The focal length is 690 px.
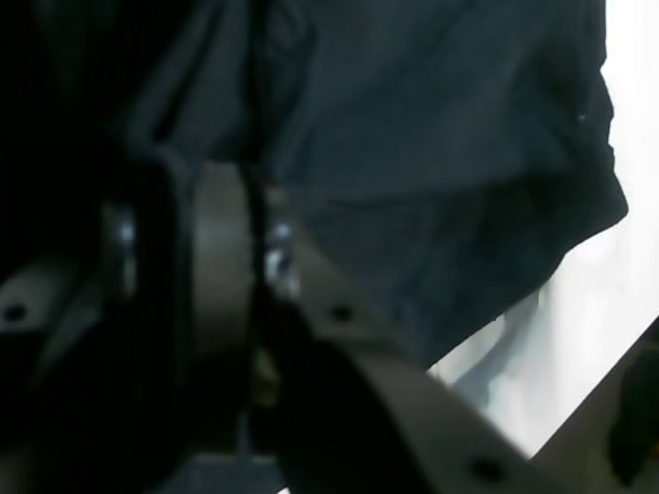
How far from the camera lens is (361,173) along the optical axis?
250 millimetres

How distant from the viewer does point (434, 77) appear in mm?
276

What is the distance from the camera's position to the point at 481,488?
64mm

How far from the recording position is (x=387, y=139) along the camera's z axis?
10.16 inches

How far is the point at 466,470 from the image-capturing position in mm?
65

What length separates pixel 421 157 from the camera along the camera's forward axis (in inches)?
10.68
